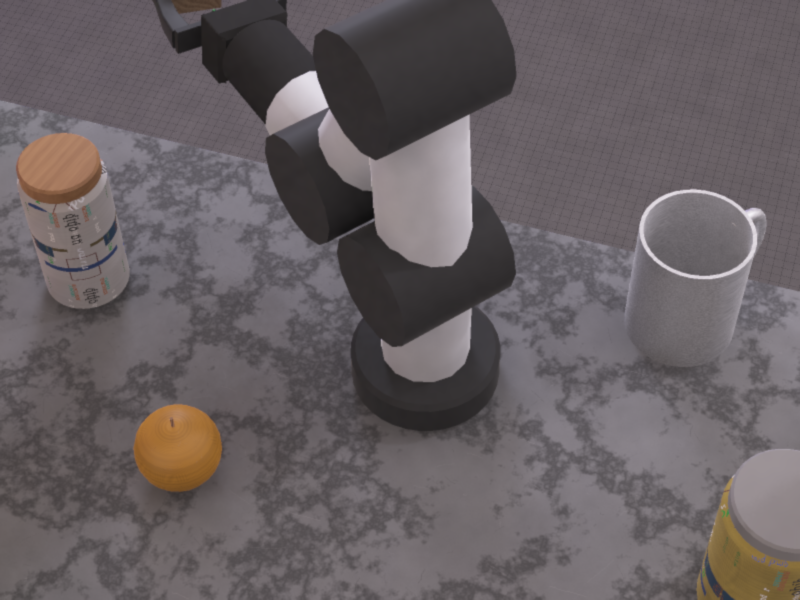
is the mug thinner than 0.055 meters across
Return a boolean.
False
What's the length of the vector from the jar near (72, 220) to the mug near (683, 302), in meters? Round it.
0.5
